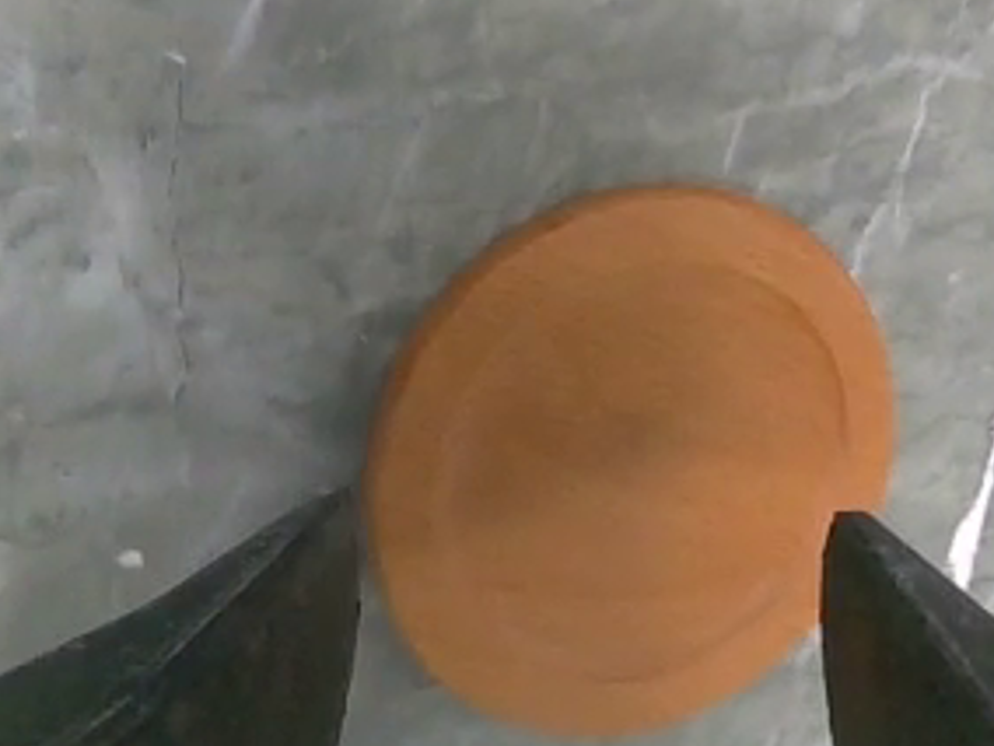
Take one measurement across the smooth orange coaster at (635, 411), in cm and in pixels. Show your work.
Real span ≈ 8.8 cm
Edge pixels: (484, 710), (761, 208)
Span in the image = √((761 − 484)² + (710 − 208)²) = 573 px
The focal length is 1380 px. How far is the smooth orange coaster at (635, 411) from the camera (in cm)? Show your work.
Depth = focal length × real span ÷ span in the image = 1380 × 8.8 ÷ 573 = 21.2 cm
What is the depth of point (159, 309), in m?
0.18
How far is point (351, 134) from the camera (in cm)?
18.3
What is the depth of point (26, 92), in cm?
16.5
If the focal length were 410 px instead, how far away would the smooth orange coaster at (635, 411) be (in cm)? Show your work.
Depth = focal length × real span ÷ span in the image = 410 × 8.8 ÷ 573 = 6.3 cm
